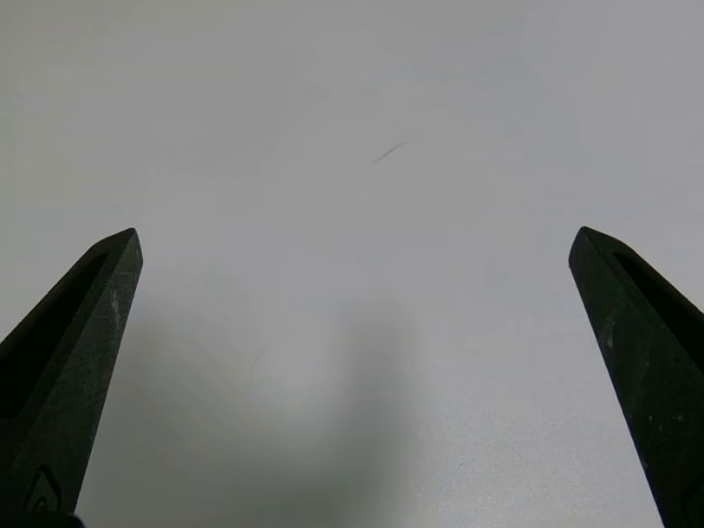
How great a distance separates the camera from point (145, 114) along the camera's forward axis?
0.911 ft

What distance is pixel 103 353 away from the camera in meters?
0.095

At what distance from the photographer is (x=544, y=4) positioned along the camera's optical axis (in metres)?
0.322

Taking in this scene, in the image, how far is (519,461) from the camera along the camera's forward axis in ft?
0.715

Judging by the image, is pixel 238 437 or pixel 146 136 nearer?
pixel 238 437

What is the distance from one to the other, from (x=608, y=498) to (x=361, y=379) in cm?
10.1

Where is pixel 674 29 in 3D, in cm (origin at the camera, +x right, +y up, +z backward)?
(17.3, 12.7, -31.9)

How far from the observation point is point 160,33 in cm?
30.1

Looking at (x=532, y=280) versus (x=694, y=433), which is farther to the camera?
(x=532, y=280)

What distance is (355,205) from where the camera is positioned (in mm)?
261

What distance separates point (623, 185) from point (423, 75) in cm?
11.1

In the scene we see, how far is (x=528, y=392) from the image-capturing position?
23.0cm

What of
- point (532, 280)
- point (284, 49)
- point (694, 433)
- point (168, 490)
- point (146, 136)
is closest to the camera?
point (694, 433)

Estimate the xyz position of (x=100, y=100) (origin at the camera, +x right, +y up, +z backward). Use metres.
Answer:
(-0.130, 0.085, -0.280)

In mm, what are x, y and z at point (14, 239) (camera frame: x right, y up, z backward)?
(-155, 11, -244)

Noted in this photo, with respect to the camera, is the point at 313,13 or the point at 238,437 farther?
the point at 313,13

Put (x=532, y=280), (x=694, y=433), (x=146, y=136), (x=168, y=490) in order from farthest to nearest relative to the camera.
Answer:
(x=146, y=136)
(x=532, y=280)
(x=168, y=490)
(x=694, y=433)

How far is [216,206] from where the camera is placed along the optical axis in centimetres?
25.7

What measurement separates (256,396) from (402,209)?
0.351ft

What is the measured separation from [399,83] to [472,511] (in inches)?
8.01

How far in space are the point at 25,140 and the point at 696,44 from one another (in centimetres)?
35.3

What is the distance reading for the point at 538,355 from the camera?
23.7cm

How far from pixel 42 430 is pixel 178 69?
0.258 metres
